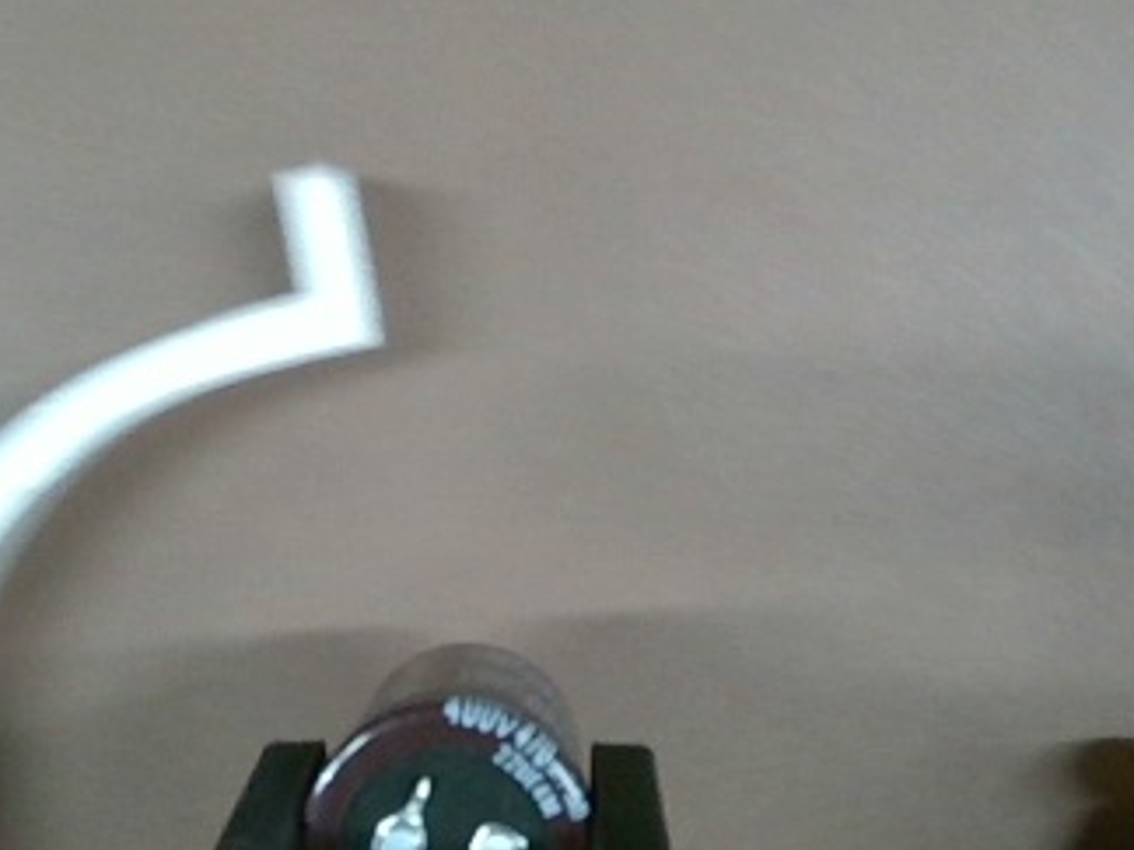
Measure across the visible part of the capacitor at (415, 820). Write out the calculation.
Physical size ≈ 3.0 cm
Edges: (302, 820), (593, 820)
Size in the image = 593 - 302 = 291 px
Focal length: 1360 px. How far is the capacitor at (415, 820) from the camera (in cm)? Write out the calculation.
Depth = focal length × physical size / size in the image = 1360 × 3.0 / 291 = 14.0 cm
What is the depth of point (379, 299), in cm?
20.9
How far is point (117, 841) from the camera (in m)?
0.203
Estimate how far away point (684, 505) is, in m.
0.212
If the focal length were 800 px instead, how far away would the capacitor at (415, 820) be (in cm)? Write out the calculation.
Depth = focal length × physical size / size in the image = 800 × 3.0 / 291 = 8.2 cm
